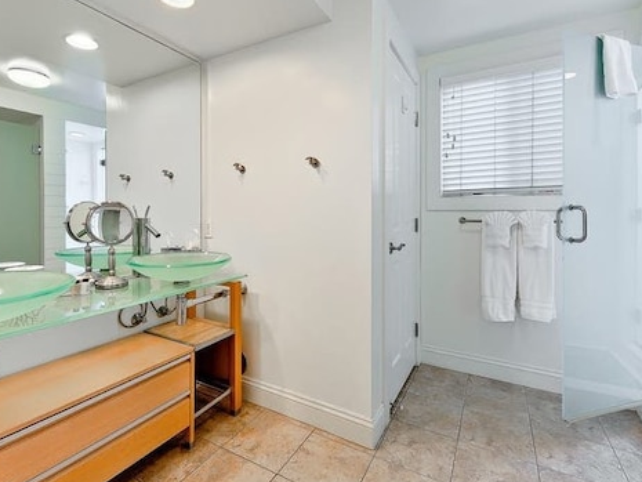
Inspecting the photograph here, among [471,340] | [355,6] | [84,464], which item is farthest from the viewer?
[471,340]

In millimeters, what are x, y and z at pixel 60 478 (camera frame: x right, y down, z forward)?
(-868, 781, 1096)

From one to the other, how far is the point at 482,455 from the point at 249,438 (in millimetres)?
1109

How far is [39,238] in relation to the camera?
1398 millimetres

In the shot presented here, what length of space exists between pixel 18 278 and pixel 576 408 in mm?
2591

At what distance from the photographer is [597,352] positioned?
196 centimetres

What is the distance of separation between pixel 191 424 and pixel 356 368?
83 cm

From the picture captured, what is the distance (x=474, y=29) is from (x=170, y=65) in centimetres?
191

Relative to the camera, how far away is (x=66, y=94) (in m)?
1.49

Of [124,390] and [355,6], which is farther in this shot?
[355,6]

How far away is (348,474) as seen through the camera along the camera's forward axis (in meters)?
1.56

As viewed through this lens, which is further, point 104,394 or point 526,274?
point 526,274

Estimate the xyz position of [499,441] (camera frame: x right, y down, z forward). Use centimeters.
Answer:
(86, 98, 186)

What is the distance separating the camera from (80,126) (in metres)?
1.55

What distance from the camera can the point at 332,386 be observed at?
6.02 feet

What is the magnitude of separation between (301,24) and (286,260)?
125 centimetres

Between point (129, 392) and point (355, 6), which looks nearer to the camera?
point (129, 392)

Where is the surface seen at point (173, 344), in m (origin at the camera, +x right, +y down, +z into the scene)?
(-0.73, 0.50, 1.64)

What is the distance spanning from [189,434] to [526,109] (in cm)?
271

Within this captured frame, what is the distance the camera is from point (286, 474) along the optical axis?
1.53 meters

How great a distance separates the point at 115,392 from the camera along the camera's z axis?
1.26 metres

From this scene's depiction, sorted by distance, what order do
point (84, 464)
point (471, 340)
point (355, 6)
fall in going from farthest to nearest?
point (471, 340), point (355, 6), point (84, 464)

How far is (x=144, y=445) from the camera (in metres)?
1.37
